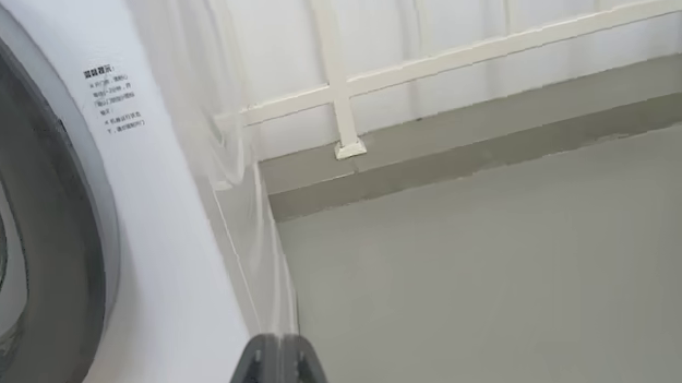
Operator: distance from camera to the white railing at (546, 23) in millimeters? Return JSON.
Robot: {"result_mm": 1198}
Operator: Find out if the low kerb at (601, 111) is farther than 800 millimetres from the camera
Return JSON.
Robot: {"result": true}
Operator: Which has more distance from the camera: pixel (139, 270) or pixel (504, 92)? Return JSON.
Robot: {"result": "pixel (504, 92)"}
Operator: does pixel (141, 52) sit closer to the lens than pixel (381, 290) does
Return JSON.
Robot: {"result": true}
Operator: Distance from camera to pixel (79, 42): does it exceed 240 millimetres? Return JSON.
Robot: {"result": true}
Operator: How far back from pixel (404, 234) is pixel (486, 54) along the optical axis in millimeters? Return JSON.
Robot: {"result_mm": 157}
